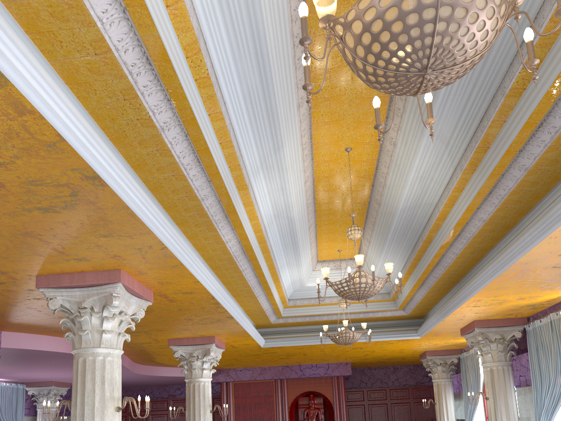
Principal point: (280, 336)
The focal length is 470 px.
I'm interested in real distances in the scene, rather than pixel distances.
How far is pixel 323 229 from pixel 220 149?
4569 mm

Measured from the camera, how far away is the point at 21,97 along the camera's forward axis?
8.40 ft

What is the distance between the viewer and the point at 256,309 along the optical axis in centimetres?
1027

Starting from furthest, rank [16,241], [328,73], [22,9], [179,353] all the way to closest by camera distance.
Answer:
[179,353] → [328,73] → [16,241] → [22,9]

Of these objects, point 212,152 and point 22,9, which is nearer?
point 22,9

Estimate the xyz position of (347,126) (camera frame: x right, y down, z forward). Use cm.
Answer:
(83, -258, 578)

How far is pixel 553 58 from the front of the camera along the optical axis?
352cm

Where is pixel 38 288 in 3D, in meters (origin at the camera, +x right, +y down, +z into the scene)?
(-2.87, -0.57, 5.56)

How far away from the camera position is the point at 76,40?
2889 millimetres

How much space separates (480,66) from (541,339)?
20.4ft

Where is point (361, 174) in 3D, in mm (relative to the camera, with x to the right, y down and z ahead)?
(1203, -2403, 6936)

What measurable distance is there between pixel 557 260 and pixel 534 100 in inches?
105

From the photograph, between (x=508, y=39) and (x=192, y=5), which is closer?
(x=192, y=5)

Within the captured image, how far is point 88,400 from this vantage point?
552 cm

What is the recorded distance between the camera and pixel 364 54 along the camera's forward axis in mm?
2000

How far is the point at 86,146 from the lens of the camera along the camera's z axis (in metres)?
3.12

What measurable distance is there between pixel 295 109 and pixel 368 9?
3.39 meters

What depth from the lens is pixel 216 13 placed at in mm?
3435

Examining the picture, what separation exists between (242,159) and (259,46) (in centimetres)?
141

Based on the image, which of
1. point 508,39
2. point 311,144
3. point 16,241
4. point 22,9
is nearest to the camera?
point 22,9

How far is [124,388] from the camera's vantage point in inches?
769

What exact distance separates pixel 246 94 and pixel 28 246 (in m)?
2.60
